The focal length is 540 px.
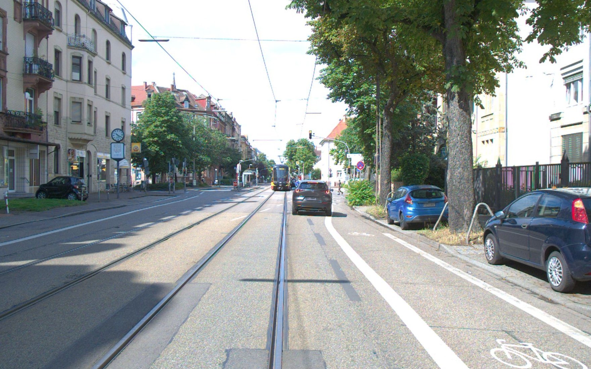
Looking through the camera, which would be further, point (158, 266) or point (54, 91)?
point (54, 91)

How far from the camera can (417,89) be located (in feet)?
81.4

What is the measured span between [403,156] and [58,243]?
2813 cm

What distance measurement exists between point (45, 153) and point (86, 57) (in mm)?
8961

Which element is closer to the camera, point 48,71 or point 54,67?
point 48,71

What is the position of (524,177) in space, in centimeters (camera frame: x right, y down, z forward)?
(864, -24, 2042)

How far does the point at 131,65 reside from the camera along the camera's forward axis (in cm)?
5972

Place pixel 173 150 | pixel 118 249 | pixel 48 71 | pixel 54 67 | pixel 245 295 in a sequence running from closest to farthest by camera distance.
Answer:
1. pixel 245 295
2. pixel 118 249
3. pixel 48 71
4. pixel 54 67
5. pixel 173 150

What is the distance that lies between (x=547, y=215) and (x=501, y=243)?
5.55 ft

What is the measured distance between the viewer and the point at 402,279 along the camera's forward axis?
8.69 m

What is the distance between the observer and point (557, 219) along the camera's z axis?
845cm

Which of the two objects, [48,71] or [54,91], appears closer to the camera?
[48,71]

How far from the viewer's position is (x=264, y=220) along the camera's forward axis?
2029 cm

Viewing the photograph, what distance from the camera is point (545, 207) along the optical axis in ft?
29.4

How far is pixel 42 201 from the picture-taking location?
96.5ft

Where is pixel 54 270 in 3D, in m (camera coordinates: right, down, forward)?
(-4.07, 1.39, 9.16)

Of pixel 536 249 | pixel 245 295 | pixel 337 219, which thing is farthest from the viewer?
pixel 337 219

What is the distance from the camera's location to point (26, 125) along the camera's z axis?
33.9m

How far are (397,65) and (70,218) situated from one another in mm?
15261

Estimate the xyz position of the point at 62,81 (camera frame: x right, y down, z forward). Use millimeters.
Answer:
(-17791, -7468, 41238)

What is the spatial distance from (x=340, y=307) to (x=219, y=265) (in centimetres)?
353

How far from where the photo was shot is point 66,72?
41940 mm

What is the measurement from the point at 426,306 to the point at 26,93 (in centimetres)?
3690
